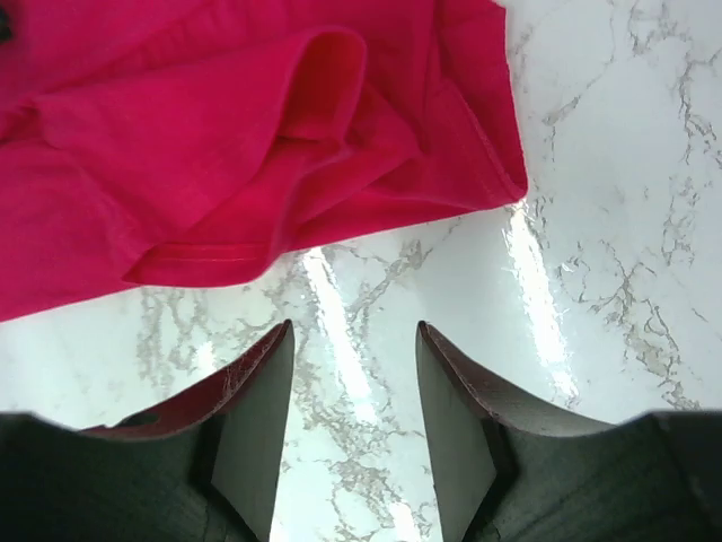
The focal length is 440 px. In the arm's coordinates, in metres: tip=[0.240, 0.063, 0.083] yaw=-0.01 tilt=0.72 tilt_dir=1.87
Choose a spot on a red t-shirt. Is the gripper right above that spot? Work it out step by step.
Red t-shirt: pixel (188, 140)
Going straight down, the gripper lands at: (392, 287)
Offset right in the image ≈ -0.098 m
Offset up in the image ≈ 0.072 m
Image right, in the arm's axes = (cos(yaw), sin(yaw)) = (cos(-0.01), sin(-0.01)) = (1.000, -0.010)
Image up, in the arm's axes = (-sin(yaw), cos(yaw)) = (0.010, 1.000)
Move = offset right × image right + offset up × image up = -0.098 × (1.000, -0.010) + 0.072 × (0.010, 1.000) = (-0.097, 0.073) m
Goal = tip + move = (0.240, 0.063) + (-0.097, 0.073) = (0.143, 0.136) m
Length of the move = √((-0.097)² + 0.073²) = 0.121 m
Lined up (within 0.02 m)? 0.121 ≥ 0.02, so no
